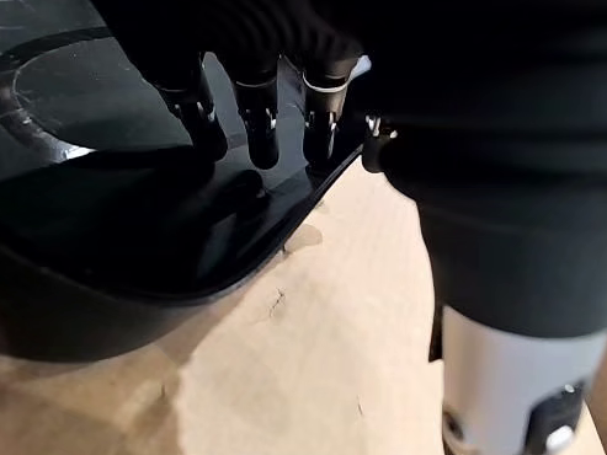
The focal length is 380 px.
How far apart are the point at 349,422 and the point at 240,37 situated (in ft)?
0.415

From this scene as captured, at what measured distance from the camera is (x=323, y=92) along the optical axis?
131mm

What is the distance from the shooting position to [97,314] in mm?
89

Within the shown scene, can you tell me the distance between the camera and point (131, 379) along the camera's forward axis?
0.104 meters

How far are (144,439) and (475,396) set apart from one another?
82 mm

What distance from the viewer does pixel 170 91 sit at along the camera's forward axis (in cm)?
12.1

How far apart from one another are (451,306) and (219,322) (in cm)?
8.4

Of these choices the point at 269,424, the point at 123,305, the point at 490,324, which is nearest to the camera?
the point at 490,324

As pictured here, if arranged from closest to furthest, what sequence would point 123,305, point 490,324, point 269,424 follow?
point 490,324 < point 123,305 < point 269,424

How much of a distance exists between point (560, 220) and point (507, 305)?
1.6cm

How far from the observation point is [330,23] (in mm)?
69

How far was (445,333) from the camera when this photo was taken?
0.075 m

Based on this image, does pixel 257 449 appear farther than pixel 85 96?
No

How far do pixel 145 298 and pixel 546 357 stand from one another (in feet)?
0.274

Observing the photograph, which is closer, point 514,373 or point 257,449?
point 514,373

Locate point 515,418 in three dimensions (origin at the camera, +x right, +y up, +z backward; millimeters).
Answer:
(38, -35, -70)

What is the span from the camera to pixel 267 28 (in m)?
0.078

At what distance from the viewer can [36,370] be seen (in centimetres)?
9.2

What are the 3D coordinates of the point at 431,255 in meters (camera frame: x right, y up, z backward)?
(0.023, -0.005, -0.069)

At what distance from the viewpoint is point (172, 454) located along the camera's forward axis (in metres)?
0.099

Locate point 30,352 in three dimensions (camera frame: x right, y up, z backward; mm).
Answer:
(-67, -31, -90)

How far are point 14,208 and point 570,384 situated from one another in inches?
5.52
